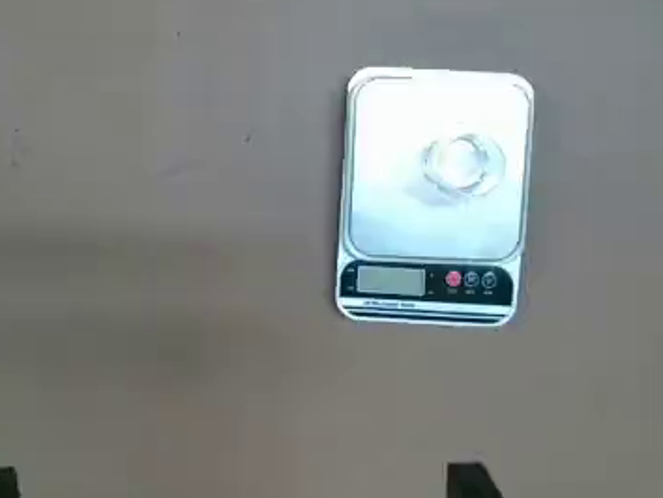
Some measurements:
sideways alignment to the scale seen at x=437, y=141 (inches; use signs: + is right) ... 5
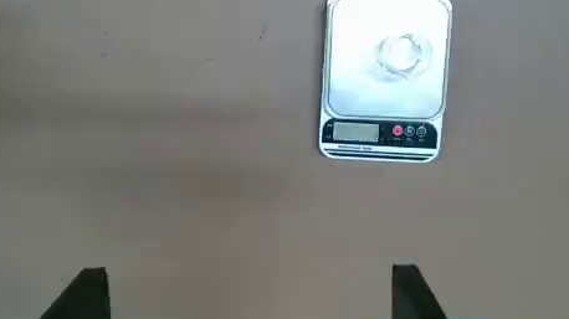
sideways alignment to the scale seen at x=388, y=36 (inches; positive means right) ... 5
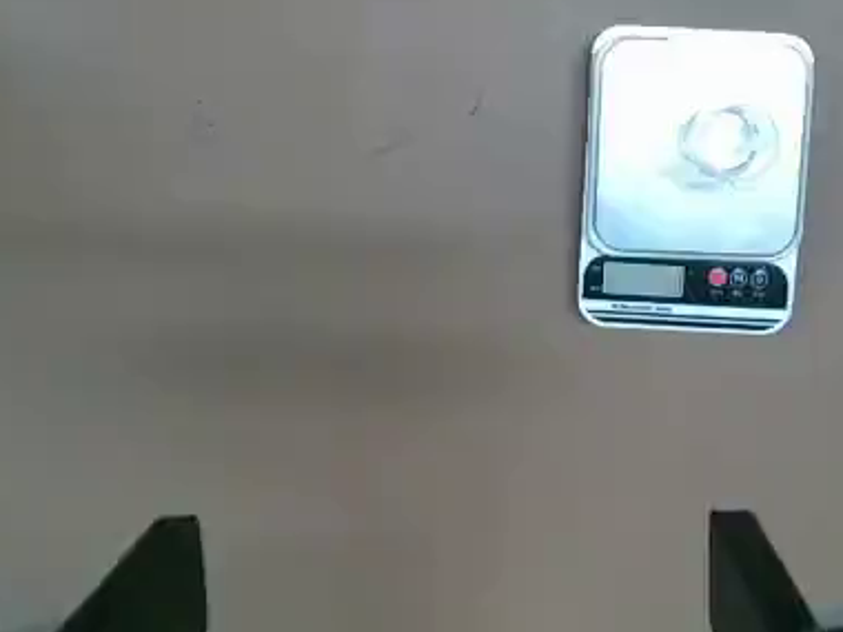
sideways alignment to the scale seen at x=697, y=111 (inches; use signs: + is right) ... 5
